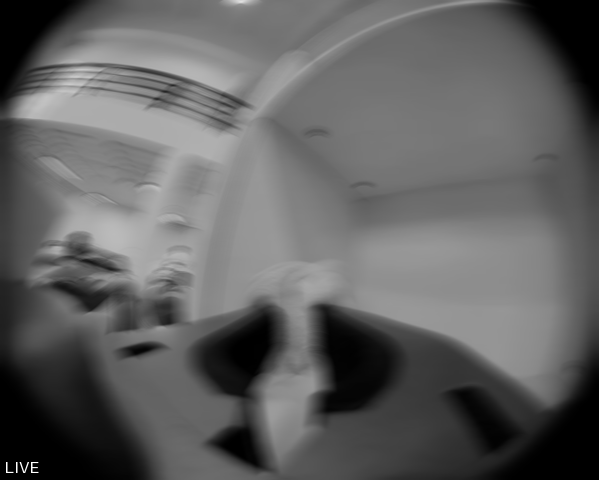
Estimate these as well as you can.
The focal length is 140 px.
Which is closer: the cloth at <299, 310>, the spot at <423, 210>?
cloth at <299, 310>
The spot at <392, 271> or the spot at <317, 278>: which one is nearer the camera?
spot at <317, 278>
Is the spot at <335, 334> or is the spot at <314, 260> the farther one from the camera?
spot at <314, 260>
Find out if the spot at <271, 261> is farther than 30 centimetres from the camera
Nope.
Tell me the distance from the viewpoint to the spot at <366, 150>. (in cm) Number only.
15.3
